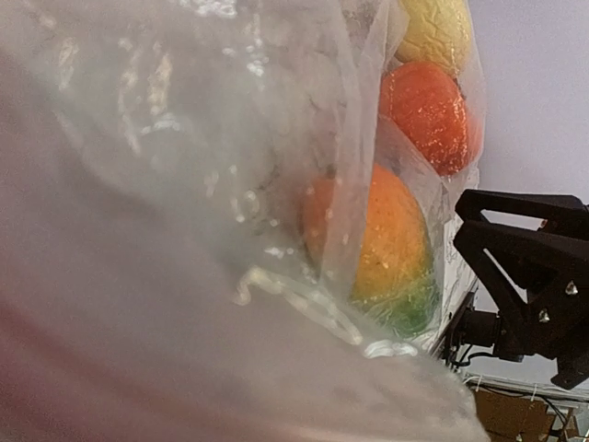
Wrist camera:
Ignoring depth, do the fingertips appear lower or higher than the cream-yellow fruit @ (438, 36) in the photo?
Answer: lower
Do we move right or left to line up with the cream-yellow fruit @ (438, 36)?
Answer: right
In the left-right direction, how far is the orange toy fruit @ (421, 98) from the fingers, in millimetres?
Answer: right 74 millimetres
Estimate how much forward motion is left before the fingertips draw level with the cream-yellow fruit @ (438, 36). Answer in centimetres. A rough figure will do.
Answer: 14 centimetres
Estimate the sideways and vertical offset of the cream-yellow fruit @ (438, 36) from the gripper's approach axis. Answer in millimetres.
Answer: right 90 millimetres, then up 135 millimetres
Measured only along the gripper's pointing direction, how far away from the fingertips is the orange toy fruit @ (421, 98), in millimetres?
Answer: 127 millimetres
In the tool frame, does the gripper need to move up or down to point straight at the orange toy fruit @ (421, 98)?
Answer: up
